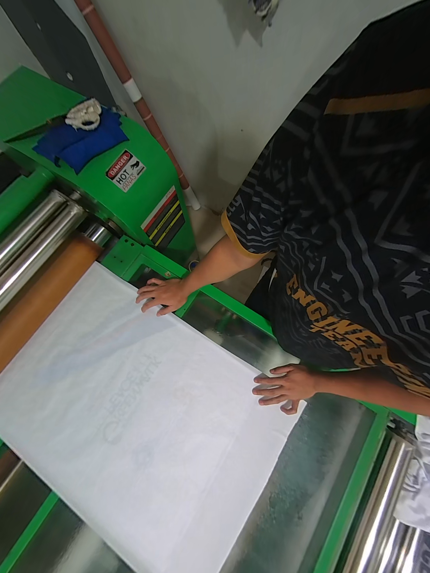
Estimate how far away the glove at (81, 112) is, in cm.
52.6
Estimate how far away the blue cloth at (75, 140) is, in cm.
53.1
